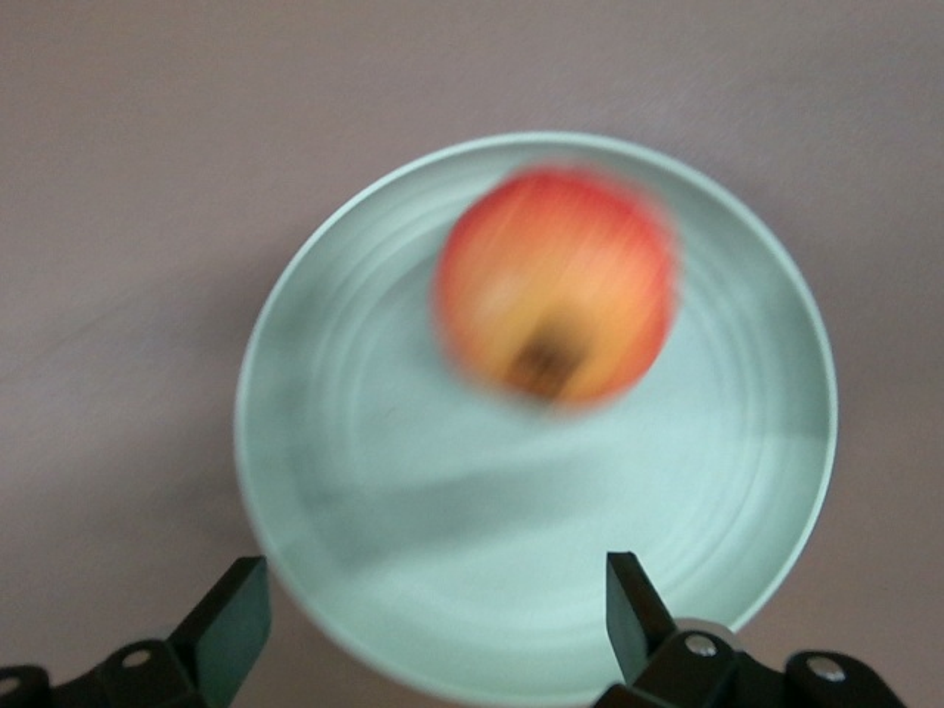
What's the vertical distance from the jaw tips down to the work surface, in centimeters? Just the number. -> 8.1
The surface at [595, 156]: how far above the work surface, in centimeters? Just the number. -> 1.7
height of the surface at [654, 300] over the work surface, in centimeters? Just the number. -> 6.8
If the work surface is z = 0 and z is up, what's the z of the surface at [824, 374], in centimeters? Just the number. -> 2.6
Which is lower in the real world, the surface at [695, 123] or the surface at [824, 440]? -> surface at [695, 123]
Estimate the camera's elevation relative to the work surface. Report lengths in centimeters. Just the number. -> 23.1
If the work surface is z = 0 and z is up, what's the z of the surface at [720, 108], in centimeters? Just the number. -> 0.0
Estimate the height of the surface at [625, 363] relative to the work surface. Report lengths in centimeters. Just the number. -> 6.8
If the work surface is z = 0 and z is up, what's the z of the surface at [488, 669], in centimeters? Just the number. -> 1.7
